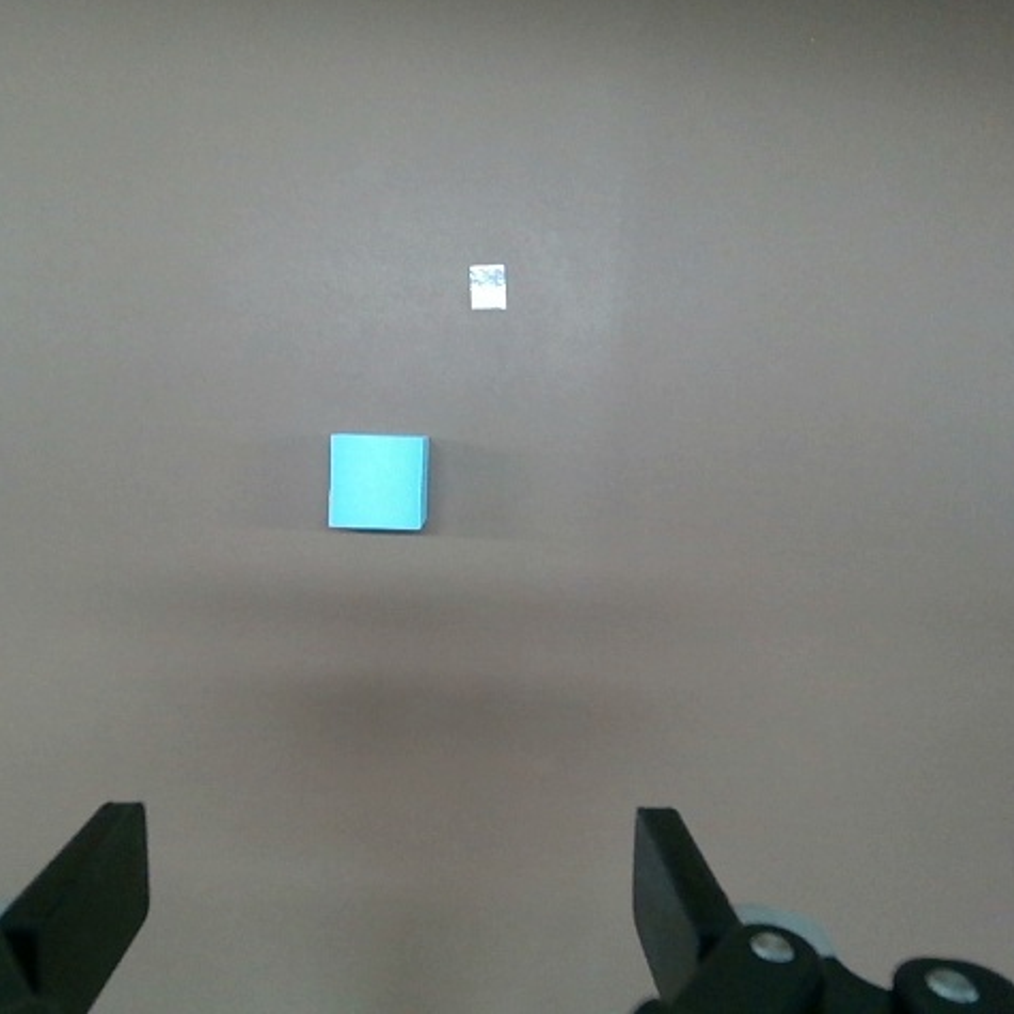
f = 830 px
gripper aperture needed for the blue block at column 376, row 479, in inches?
2.5 in.
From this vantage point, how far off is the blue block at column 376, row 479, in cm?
54.3 cm.
